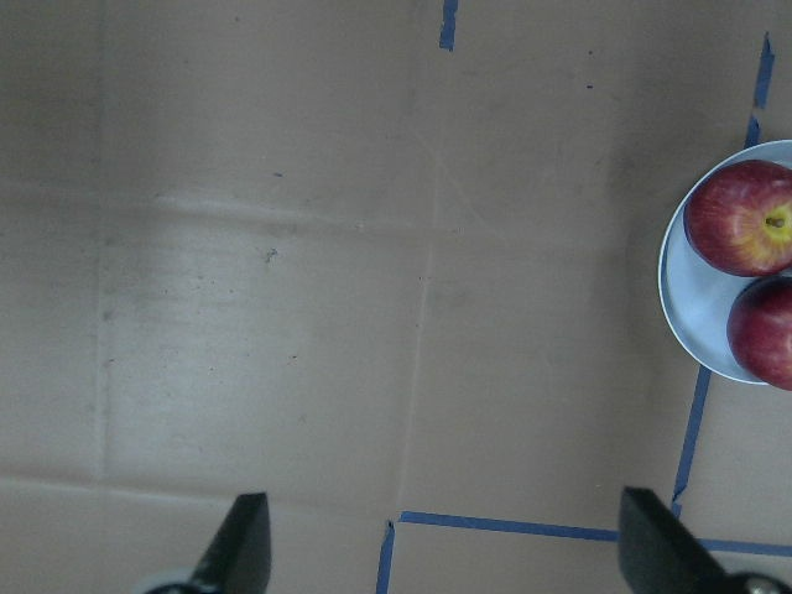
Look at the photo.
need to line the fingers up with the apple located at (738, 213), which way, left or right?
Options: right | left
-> right
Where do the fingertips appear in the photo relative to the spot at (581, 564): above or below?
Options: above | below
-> above
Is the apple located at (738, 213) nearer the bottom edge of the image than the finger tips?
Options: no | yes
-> no
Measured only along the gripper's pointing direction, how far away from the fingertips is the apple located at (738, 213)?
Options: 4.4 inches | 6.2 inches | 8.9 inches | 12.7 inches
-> 8.9 inches
